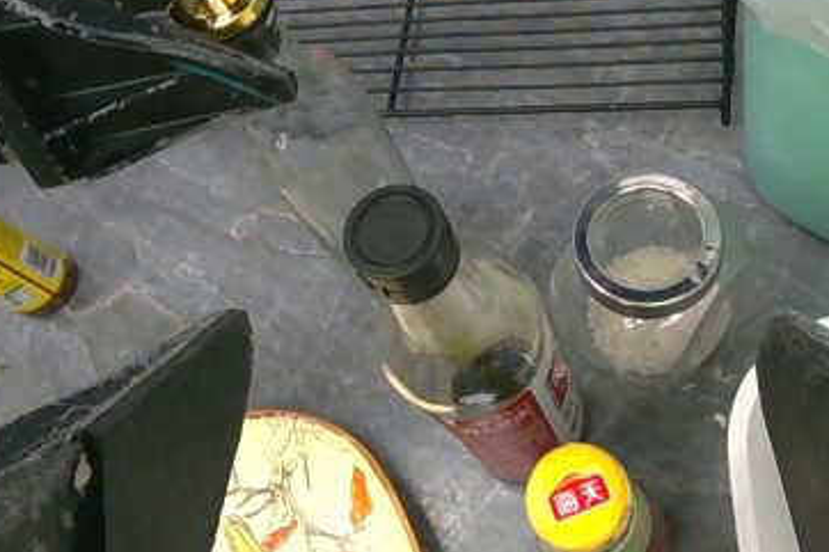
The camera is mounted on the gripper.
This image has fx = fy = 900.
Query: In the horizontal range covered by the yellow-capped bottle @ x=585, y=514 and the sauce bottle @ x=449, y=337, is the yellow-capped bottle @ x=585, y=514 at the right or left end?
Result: Right
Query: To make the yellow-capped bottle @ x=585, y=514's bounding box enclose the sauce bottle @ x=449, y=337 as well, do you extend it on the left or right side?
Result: Left
